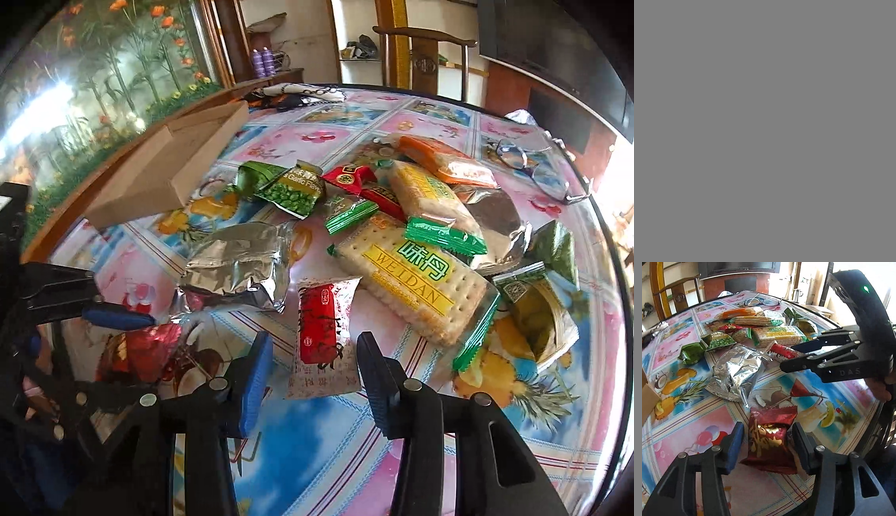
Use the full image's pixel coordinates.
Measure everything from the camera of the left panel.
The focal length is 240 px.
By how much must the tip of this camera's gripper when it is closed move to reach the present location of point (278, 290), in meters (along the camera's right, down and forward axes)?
(-0.021, -0.027, 0.007)

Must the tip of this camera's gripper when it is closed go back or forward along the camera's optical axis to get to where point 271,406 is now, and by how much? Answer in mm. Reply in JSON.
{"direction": "back", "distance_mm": 19}

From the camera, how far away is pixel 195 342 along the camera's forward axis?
0.14 m

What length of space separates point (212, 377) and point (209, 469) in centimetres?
8.9

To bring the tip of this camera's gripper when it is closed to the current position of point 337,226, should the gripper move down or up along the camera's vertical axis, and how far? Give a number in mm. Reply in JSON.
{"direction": "up", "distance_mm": 67}

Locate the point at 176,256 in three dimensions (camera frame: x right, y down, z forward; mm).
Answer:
(-119, -15, 189)

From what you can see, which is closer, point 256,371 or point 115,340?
point 256,371

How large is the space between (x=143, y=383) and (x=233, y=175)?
237mm

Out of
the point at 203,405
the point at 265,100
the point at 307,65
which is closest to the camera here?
the point at 203,405

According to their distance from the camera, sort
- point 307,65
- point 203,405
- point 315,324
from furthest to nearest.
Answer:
point 307,65
point 315,324
point 203,405

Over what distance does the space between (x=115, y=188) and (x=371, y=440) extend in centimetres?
47.6

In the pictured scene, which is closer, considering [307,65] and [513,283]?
[513,283]

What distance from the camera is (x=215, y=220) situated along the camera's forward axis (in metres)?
0.21

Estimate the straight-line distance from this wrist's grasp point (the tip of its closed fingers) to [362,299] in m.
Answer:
0.04

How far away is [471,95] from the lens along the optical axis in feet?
3.05

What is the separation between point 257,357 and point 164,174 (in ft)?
1.13

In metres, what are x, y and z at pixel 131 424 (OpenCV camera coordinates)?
(-0.056, 0.046, 0.048)

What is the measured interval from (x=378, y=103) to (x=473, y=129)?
0.20 meters

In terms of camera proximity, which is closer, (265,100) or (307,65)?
(265,100)

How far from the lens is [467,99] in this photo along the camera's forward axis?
0.69 meters

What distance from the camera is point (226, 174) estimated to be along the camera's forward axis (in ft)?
0.87

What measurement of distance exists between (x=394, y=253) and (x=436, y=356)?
0.06 m

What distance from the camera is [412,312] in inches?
4.59

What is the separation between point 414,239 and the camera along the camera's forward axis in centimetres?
12.6

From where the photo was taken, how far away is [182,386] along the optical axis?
12.1 centimetres

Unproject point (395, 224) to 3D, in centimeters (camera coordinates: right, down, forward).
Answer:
(5.3, -3.2, 14.7)

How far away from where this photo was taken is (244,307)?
143 millimetres
